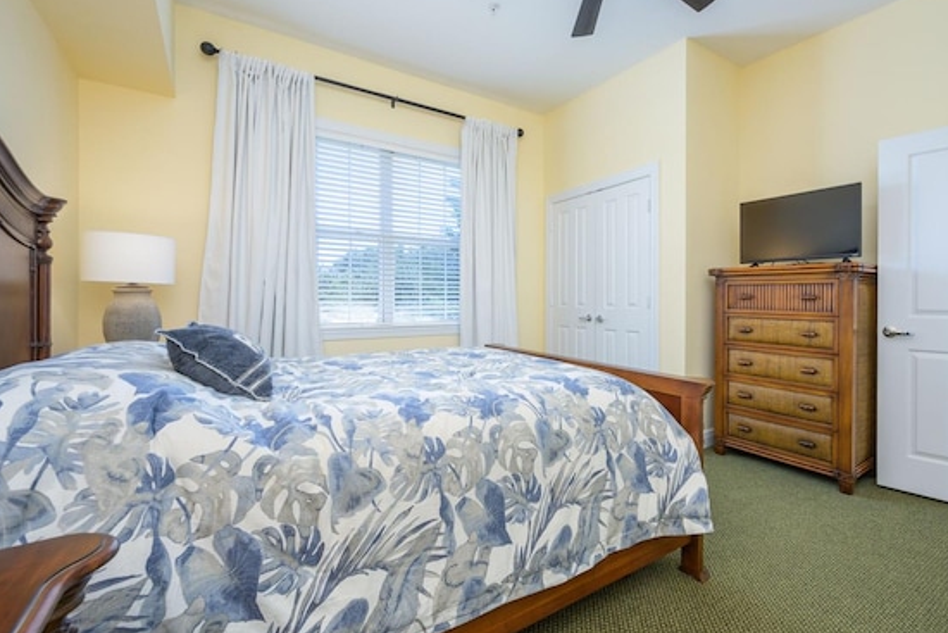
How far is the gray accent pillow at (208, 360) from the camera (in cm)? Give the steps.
Opposite edges: (158, 332), (271, 361)
Real size ≈ 33.1 cm
Size in pixels = √((271 - 158)² + (361 - 332)²) = 117 px
Focal length ≈ 440 px
Distance = focal length × real size / size in pixels = 440 × 33.1 / 117 = 124.5 cm
